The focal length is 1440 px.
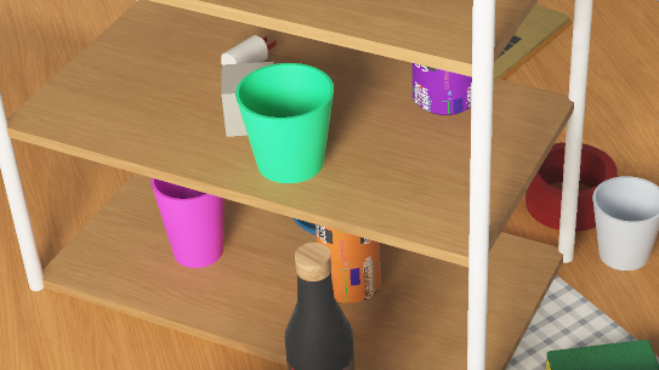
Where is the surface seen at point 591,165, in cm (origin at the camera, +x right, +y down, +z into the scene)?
(29.4, -2.2, 160.3)

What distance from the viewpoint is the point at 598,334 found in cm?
143.8

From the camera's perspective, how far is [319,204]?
1.290 meters

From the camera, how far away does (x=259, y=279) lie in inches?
59.47

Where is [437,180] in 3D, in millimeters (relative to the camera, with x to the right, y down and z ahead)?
(98, -4, 1309)

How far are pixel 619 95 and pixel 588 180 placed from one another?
186mm

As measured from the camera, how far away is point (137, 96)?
56.48 inches

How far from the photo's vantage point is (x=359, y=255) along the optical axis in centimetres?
143.0

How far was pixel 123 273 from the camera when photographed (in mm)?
1529

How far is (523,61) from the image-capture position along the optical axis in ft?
5.961

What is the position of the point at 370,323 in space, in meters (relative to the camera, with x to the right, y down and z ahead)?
(0.042, 0.139, 1.451)

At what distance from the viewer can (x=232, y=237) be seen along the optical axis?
1566 mm

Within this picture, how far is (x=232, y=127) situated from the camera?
4.493 feet

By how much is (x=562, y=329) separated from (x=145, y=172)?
1.465ft
